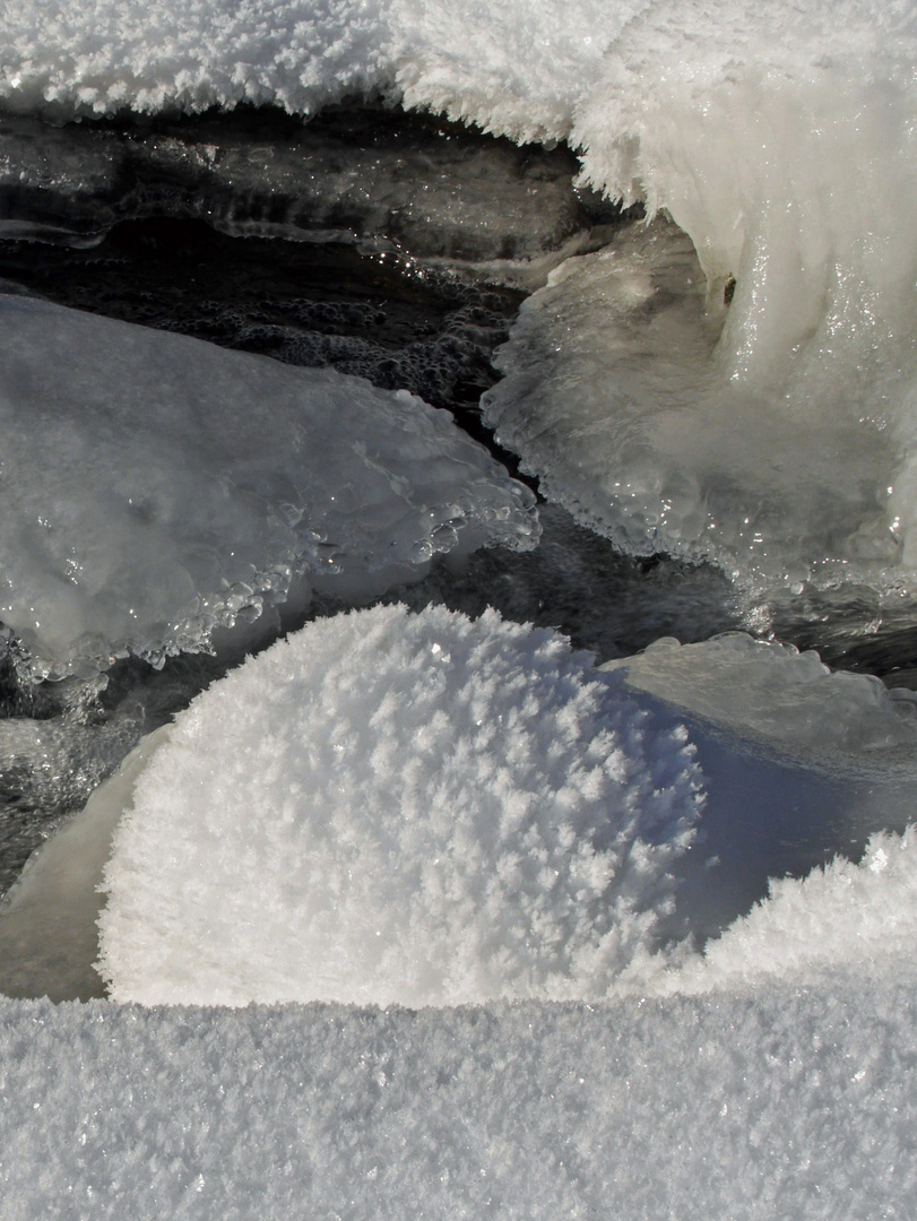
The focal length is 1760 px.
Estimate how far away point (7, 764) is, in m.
1.527
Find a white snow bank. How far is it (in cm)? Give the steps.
Position in the image: (398, 822)
Endpoints: (105, 875), (697, 773)
Span in the image = √((697 − 105)² + (875 − 773)²) = 601 px
Real span ≈ 40.0 cm
Distance from the camera = focal length × real span ÷ span in the image = 1760 × 40.0 ÷ 601 = 117.1 cm
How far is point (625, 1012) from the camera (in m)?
1.039
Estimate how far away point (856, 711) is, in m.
1.405
